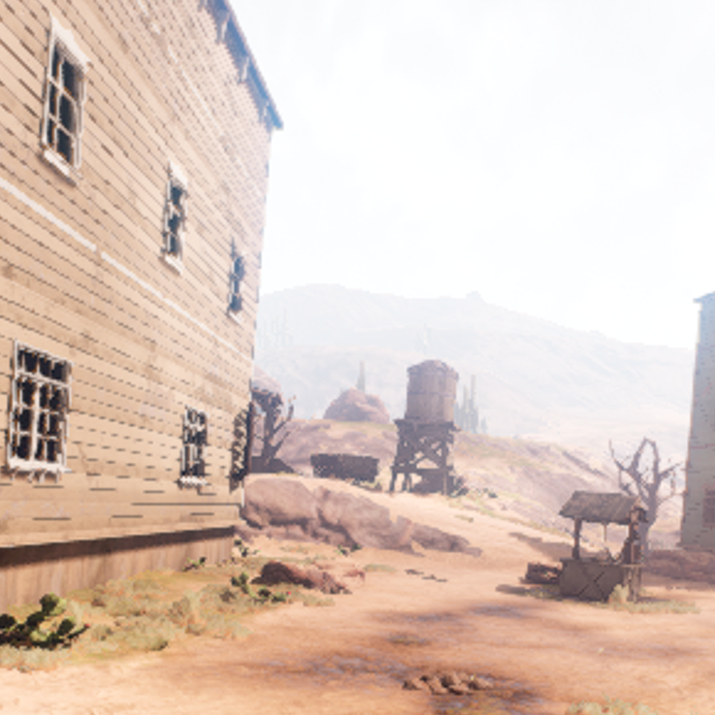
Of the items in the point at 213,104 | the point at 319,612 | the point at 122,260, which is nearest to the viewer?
the point at 319,612

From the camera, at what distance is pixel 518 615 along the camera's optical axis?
513 inches

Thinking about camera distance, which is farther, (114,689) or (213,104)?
(213,104)

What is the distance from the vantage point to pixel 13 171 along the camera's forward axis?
9.85 m

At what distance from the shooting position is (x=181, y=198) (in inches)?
605

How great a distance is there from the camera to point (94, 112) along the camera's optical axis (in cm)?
1191

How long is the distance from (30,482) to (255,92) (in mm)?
12562

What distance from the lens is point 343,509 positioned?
84.4ft

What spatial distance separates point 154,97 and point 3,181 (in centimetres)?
493

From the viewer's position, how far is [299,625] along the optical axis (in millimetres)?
10449

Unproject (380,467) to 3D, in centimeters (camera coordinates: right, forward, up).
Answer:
(157, 5032, -740)

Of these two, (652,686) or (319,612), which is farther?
(319,612)

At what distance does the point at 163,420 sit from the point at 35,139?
220 inches

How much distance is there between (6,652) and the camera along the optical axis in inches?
282

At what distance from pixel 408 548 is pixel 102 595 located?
14223mm

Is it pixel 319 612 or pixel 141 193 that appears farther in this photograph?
pixel 141 193

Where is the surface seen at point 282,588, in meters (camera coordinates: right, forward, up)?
(-1.35, 13.75, -4.22)

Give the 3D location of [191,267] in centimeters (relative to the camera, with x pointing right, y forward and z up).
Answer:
(-314, 1585, 153)

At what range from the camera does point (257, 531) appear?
80.9ft

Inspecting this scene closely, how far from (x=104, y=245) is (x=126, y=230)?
0.81m

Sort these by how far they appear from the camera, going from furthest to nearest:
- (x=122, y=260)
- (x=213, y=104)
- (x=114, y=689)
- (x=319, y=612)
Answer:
(x=213, y=104) → (x=122, y=260) → (x=319, y=612) → (x=114, y=689)

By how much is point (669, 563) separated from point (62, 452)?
21951 millimetres

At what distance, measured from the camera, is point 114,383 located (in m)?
12.5
